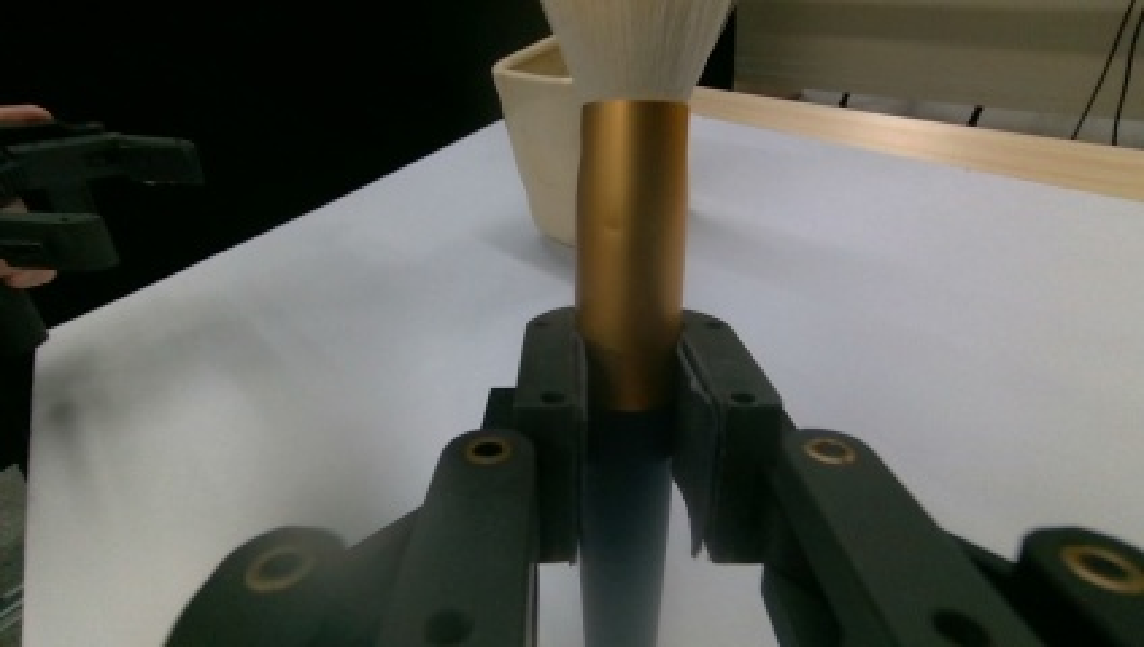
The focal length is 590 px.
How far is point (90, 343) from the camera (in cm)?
40.4
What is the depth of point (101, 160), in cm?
30.8
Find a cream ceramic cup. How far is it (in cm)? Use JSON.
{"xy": [540, 101], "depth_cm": 29.4}
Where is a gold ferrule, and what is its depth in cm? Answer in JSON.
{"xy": [632, 130], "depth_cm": 7.2}
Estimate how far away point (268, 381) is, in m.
0.33
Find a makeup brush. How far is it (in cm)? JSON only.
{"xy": [638, 44], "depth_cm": 7.0}
